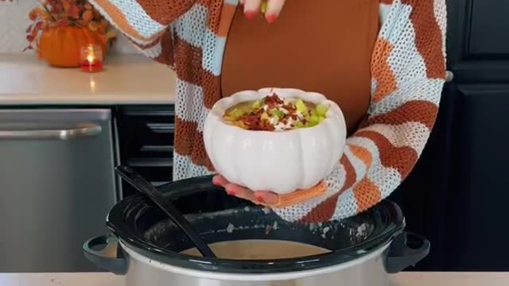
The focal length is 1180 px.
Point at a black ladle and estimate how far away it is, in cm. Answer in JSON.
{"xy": [165, 206], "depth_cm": 145.6}
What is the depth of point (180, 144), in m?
1.751
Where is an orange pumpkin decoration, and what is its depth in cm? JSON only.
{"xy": [67, 44], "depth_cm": 289.4}
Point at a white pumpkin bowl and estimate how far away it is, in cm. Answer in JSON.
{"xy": [275, 147], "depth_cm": 131.1}
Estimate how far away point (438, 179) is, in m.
2.892
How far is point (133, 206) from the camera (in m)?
1.461
